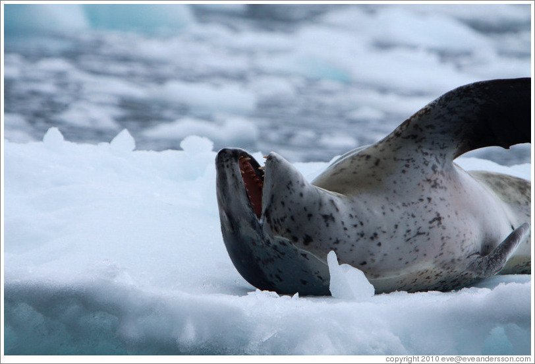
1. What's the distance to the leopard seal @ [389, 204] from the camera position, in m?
3.537 m
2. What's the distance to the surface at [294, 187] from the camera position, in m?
3.361 m
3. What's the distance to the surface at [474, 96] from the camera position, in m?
3.622 m
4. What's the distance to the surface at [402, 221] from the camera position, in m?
3.523 m
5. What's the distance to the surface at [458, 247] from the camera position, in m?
3.642 m
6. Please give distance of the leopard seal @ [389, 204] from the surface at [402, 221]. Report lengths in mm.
91 mm
